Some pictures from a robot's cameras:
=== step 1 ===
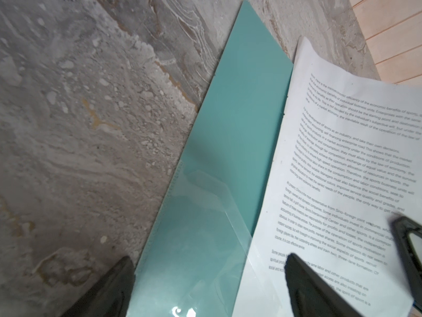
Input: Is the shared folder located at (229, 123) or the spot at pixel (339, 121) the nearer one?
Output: shared folder located at (229, 123)
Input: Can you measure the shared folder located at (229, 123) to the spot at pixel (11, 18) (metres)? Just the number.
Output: 0.122
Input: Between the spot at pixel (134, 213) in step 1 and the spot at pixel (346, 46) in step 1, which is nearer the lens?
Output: spot at pixel (134, 213) in step 1
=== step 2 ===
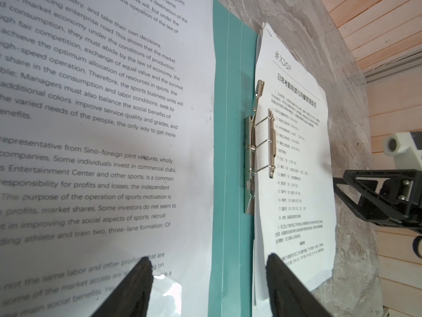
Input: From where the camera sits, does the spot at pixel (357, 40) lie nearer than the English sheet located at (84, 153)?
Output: nope
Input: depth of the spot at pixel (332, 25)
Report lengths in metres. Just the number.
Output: 0.435
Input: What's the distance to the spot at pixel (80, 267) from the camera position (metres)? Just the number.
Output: 0.096
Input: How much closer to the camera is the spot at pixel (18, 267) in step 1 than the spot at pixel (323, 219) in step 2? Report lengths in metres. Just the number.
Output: 0.228
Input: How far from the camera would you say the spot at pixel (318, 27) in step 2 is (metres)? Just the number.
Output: 0.373
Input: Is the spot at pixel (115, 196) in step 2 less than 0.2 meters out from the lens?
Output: yep
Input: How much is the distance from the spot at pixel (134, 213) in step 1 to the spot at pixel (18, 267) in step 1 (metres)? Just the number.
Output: 0.048
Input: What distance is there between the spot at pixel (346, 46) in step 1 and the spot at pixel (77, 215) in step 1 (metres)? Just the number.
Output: 0.400
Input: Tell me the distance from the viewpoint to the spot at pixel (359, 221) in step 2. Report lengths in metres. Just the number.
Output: 0.435
